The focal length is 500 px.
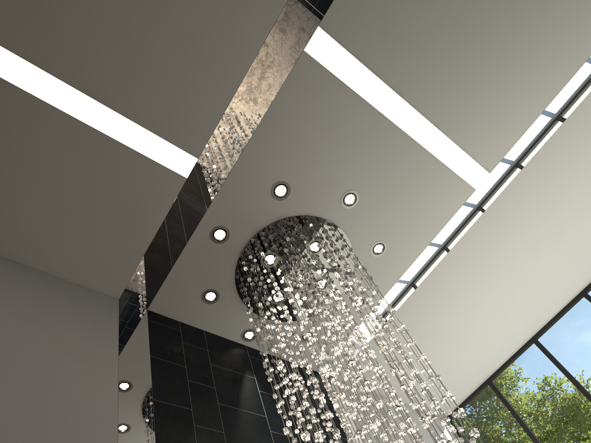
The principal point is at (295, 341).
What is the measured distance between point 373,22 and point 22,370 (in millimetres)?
3782

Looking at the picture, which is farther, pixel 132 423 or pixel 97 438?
pixel 132 423

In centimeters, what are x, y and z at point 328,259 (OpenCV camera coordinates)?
(32, -79, 485)

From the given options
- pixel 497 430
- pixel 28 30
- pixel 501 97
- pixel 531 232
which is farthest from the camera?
pixel 497 430

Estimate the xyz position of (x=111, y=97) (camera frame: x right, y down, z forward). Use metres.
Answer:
(-1.41, -1.87, 3.81)

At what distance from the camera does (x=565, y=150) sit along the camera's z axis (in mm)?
5188

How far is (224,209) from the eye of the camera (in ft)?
15.2

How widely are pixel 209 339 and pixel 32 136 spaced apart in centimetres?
246

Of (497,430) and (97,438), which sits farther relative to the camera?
(497,430)

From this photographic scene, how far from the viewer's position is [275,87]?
4.07 meters

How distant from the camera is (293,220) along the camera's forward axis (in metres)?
4.88

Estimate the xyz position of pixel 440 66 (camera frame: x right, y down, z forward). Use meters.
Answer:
(1.25, -2.38, 4.31)

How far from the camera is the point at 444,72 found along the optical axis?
14.3 ft

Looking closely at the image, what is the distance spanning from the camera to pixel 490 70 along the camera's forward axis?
4.44m

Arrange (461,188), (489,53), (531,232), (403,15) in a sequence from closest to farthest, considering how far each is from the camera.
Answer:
1. (403,15)
2. (489,53)
3. (461,188)
4. (531,232)

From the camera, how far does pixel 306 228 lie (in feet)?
16.3

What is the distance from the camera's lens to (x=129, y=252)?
15.3ft

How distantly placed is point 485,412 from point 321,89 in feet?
16.8

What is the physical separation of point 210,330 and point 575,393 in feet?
15.2

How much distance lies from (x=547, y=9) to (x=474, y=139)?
1.12 metres

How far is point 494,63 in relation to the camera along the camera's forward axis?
4.41 meters

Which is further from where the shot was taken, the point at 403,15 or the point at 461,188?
the point at 461,188

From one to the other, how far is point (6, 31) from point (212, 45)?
1399 millimetres
